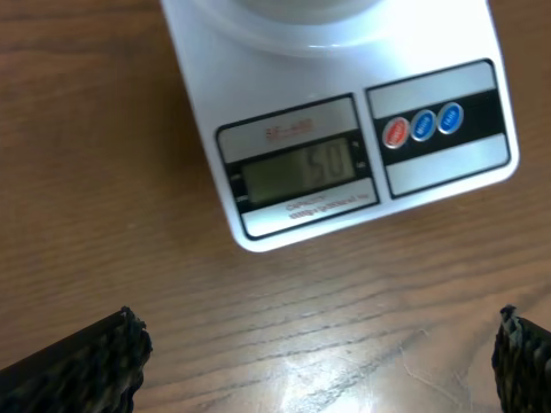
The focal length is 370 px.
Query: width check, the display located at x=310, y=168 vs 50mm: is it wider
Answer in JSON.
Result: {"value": false}
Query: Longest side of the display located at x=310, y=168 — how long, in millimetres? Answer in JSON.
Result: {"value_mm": 51}
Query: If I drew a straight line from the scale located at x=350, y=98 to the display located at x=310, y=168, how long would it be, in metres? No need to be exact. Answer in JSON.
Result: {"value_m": 0.04}
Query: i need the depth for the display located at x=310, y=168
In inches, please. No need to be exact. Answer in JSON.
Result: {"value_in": 7}
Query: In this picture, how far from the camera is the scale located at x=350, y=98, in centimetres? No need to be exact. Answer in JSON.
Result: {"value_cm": 18}
